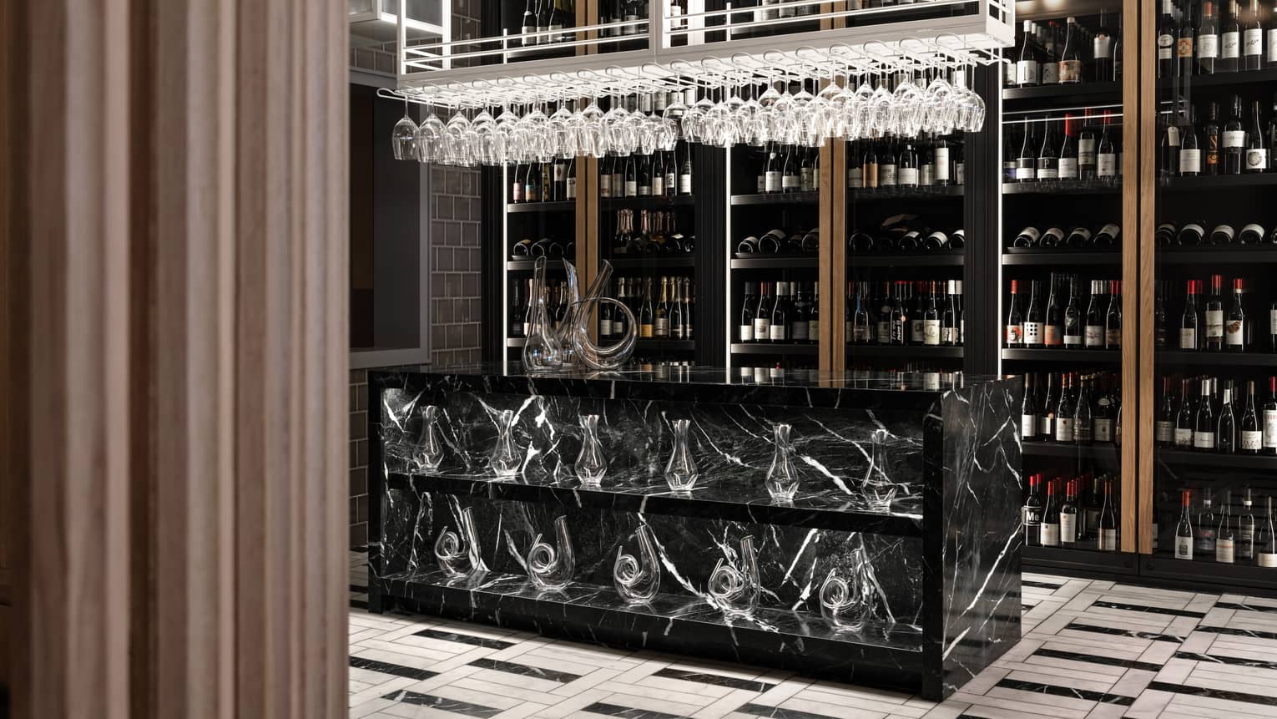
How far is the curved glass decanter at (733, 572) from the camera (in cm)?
443.8
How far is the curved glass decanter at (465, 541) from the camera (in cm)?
507.4
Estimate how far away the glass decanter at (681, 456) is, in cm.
444.9
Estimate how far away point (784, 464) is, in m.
4.309
